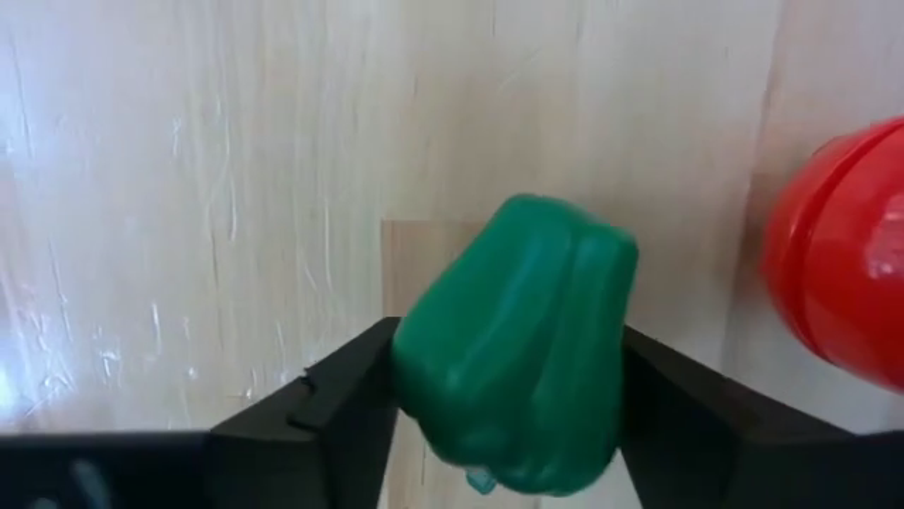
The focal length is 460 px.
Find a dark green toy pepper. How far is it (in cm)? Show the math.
Location: (516, 347)
Endpoints: (495, 482), (525, 194)
Size in pixels = sqrt((525 - 495)^2 + (482 - 194)^2) = 290 px
Physical size: about 5.4 cm
Depth = focal length * physical size / size in pixels = 460 * 5.4 / 290 = 8.6 cm
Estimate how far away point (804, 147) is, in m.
0.113
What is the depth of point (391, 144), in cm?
11.8
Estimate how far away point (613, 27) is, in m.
0.110
